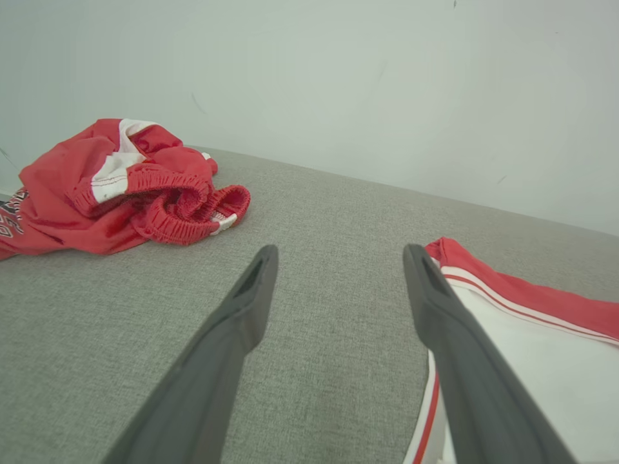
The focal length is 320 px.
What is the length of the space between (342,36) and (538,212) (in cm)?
48.6

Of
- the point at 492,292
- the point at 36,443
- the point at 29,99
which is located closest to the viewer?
the point at 36,443

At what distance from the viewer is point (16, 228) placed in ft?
0.777

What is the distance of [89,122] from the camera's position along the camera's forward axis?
649 millimetres

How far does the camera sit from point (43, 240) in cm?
22.9

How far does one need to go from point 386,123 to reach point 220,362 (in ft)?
1.811

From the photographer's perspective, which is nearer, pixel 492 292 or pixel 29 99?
pixel 492 292

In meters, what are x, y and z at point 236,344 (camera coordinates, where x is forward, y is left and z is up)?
(0.077, 0.018, -0.028)

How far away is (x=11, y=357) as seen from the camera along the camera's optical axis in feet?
0.574

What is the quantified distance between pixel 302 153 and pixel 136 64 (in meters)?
0.331

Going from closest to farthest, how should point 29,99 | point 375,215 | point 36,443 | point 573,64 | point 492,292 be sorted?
point 36,443
point 492,292
point 375,215
point 573,64
point 29,99

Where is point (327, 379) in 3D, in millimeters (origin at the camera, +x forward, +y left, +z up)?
(176, -11, -86)

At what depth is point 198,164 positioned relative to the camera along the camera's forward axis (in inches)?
11.51

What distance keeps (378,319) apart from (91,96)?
695mm

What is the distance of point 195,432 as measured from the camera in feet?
0.191

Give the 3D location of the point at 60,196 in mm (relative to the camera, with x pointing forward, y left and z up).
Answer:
(244, 186, 27)

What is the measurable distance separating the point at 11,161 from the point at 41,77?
0.748 ft

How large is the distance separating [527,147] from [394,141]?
0.776ft

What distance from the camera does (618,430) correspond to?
0.154m

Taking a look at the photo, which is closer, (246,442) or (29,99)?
(246,442)

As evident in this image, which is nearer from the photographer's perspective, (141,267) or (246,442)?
(246,442)

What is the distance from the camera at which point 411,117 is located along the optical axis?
0.538 meters

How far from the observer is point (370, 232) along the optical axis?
0.984 ft
